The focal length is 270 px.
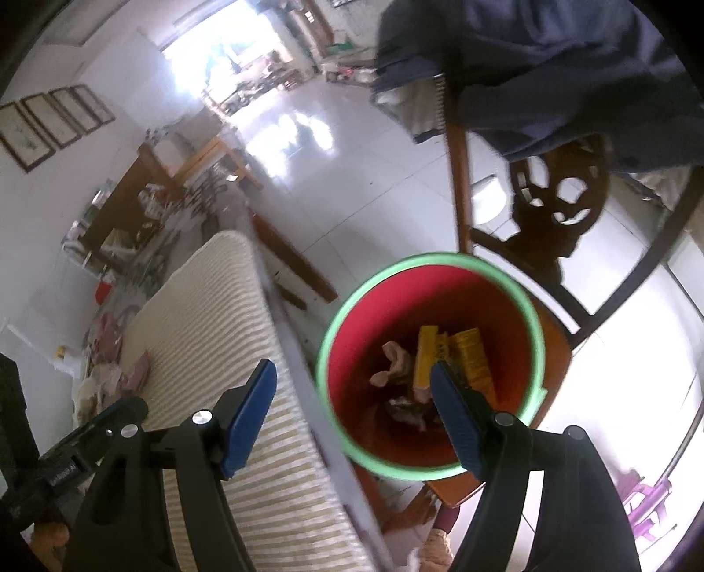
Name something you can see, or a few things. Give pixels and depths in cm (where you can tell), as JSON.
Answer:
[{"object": "pinkish crumpled wrapper", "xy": [400, 362]}, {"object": "orange packet", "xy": [475, 359], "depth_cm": 36.4}, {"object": "yellow carton", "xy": [429, 357], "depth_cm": 35.1}, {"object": "dark blue jacket", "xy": [550, 66]}, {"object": "red bucket", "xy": [535, 335], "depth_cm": 22.0}, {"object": "wooden chair", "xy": [458, 176], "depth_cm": 41.4}]

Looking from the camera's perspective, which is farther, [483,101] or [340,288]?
[340,288]

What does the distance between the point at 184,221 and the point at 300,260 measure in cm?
47.4

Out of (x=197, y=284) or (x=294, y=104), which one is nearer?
(x=197, y=284)

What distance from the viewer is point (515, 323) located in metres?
0.256

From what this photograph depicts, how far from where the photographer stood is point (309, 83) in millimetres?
3314

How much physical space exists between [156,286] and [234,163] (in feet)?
5.599

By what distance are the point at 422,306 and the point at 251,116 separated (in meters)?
4.581

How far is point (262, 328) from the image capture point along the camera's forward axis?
0.268 meters

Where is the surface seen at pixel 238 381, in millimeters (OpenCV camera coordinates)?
(-112, 83, 240)

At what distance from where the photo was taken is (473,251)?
56.8 cm

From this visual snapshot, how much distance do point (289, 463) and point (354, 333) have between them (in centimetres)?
19.7

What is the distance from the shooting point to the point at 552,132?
0.654ft

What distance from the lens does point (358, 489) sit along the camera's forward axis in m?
0.185

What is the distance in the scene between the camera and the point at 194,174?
1.644 metres

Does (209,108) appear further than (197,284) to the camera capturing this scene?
Yes

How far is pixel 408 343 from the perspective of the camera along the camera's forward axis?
43.4 centimetres

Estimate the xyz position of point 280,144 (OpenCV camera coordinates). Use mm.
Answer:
(-714, -1518, 2329)
